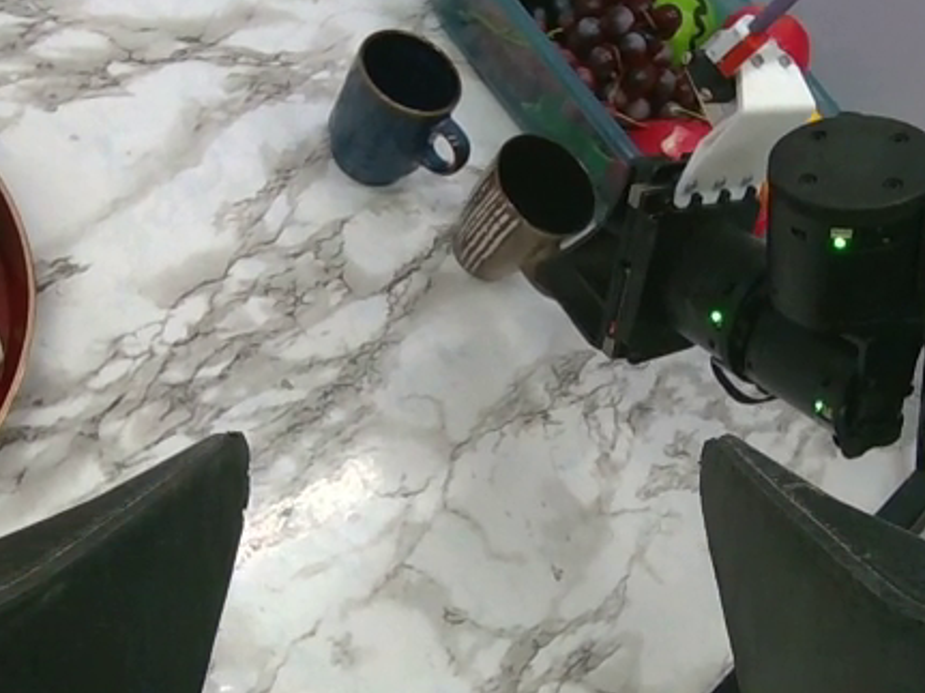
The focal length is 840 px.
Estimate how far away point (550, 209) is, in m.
0.51
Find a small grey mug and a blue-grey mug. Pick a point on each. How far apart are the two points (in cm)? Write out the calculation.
Small grey mug: at (533, 200), depth ≈ 51.5 cm
Blue-grey mug: at (413, 82), depth ≈ 51.9 cm
Difference in the image plane ≈ 10.5 cm
Depth difference = 51.9 − 51.5 = 0.4 cm
Distance = √(difference in the image plane² + depth difference²) = √(10.5² + 0.4²) = 10.5 cm
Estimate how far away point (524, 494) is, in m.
0.49
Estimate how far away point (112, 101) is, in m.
0.48
